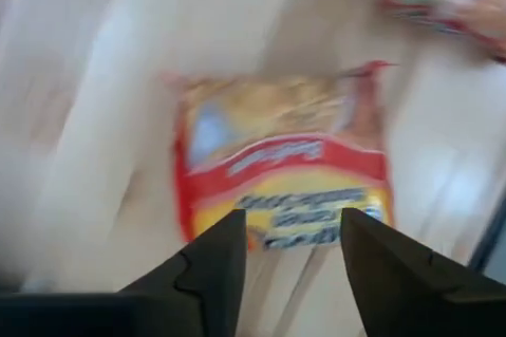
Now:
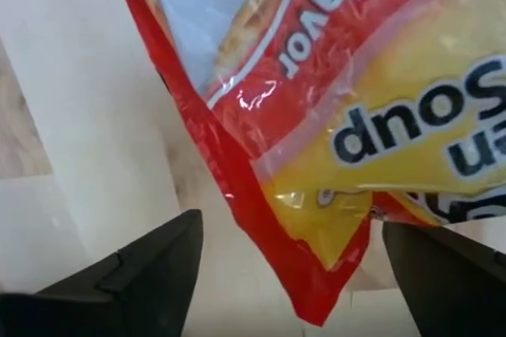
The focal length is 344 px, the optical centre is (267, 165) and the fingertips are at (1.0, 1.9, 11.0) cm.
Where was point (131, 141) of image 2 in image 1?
[117, 159]
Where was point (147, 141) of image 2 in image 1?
[124, 165]
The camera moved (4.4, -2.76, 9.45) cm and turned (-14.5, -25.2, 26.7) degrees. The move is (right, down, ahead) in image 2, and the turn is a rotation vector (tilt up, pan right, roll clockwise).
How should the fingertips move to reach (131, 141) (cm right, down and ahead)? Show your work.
In image 1: (117, 159)
Lens distortion: small
With the camera's turn undone = (117, 159) rotated by (14.5, 25.2, -26.7) degrees = (264, 106)
Shift in x = 264 − 131 = 133 px
Pixels from centre = 264 − 267 = -3 px
Depth = (focal length × move right − pixels from centre × move ahead) / shift = (344 × 4.4 − (-3) × 9.45) / 133 = (1513.6 − (-28.35)) / 133 = 1541.95 / 133 = 11.6 cm
Right of the camera = (x − centre x) × depth / focal length = (131 − 267) × 11.6 / 344 = -4.6 cm
Down from the camera = (y − centre y) × depth / focal length = (141 − 165) × 11.6 / 344 = -0.8 cm
Offset = (right, down, depth) − fingertips = (-4.6, -0.8, 11.6) − (1.0, 1.9, 11.0) = (-5.6, -2.7, 0.6) cm
Between the fingers? no
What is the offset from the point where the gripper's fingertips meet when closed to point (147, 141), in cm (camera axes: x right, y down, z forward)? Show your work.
In image 1: (124, 165)
Lens distortion: small
With the camera's turn undone = (124, 165) rotated by (14.5, 25.2, -26.7) degrees = (272, 109)
Shift in x = 272 − 147 = 125 px
Pixels from centre = 272 − 267 = 5 px
Depth = (focal length × move right − pixels from centre × move ahead) / shift = (344 × 4.4 − 5 × 9.45) / 125 = (1513.6 − 47.25) / 125 = 1466.35 / 125 = 11.7 cm
Right of the camera = (x − centre x) × depth / focal length = (147 − 267) × 11.7 / 344 = -4.1 cm
Down from the camera = (y − centre y) × depth / focal length = (141 − 165) × 11.7 / 344 = -0.8 cm
Offset = (right, down, depth) − fingertips = (-4.1, -0.8, 11.7) − (1.0, 1.9, 11.0) = (-5.1, -2.7, 0.7) cm
Between the fingers? no
